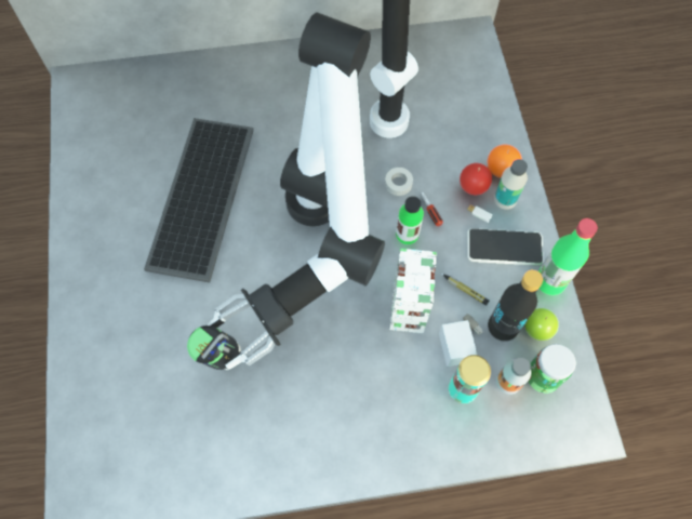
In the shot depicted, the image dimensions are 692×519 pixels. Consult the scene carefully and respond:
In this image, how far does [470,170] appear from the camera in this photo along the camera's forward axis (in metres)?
1.44

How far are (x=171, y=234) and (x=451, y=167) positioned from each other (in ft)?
1.93

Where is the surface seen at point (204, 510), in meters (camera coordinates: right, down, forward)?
(-0.239, 0.426, 1.223)

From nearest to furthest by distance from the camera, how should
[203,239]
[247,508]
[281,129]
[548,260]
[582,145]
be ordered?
[247,508] → [548,260] → [203,239] → [281,129] → [582,145]

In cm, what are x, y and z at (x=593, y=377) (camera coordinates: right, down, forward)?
(45.2, 21.7, 132.2)

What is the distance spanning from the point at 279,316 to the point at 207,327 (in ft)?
0.40

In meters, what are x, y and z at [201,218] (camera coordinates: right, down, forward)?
(-0.286, -0.080, 1.432)

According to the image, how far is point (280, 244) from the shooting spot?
142.9 cm

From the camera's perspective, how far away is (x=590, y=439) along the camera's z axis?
127.6 centimetres

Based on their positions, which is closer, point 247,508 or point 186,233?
point 247,508

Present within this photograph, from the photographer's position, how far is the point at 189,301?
137.9 cm

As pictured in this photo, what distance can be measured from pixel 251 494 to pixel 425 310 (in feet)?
1.42

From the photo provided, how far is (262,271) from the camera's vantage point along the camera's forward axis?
140.5cm

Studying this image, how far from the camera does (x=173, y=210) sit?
144.0 centimetres

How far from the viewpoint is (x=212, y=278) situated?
55.05 inches

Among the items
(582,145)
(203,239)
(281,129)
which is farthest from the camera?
(582,145)

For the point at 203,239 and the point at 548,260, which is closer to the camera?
the point at 548,260

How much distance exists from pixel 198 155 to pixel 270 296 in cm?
42.4

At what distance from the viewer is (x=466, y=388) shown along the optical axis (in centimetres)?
120.8

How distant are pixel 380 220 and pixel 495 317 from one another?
0.31 meters

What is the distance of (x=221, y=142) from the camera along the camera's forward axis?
1507 millimetres

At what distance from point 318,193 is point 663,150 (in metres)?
1.63
